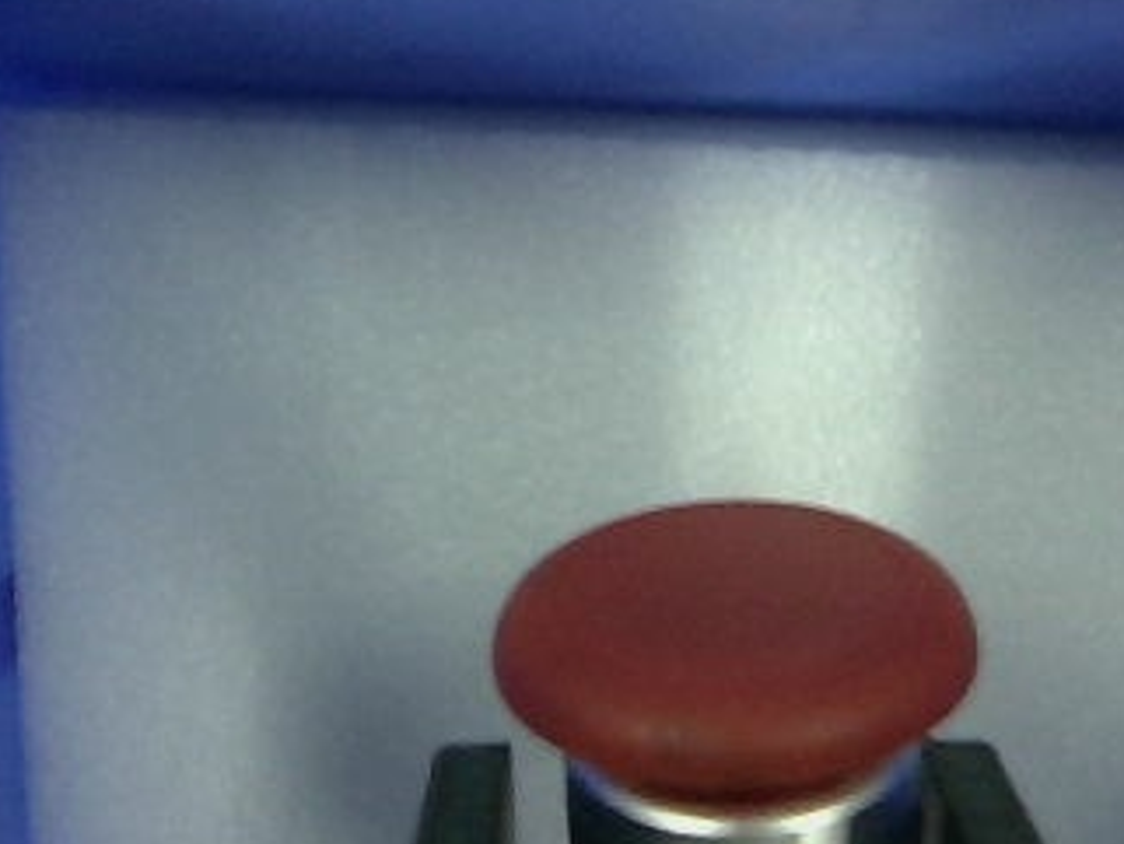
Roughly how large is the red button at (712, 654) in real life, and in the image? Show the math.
True span ≈ 4.0 cm
Endpoints: (495, 654), (975, 654)
Span in pixels = 975 − 495 = 480 px
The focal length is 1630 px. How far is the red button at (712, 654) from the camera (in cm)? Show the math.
Depth = focal length × true span / span in pixels = 1630 × 4.0 / 480 = 13.6 cm
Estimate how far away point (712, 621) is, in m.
0.138
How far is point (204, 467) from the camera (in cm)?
18.6
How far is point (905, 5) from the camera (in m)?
0.137
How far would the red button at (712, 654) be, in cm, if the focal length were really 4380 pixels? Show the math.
Depth = focal length × true span / span in pixels = 4380 × 4.0 / 480 = 36.5 cm
